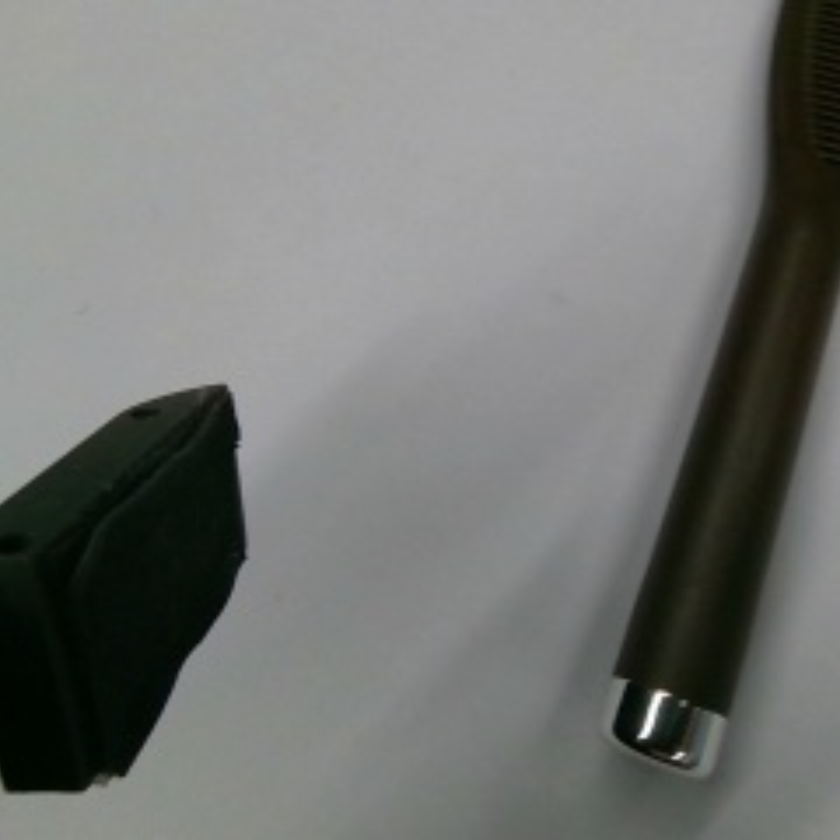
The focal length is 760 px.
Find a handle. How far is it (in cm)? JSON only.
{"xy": [684, 642], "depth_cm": 11.7}
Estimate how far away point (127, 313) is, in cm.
17.8
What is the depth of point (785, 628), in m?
0.13
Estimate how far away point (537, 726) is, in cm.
13.4
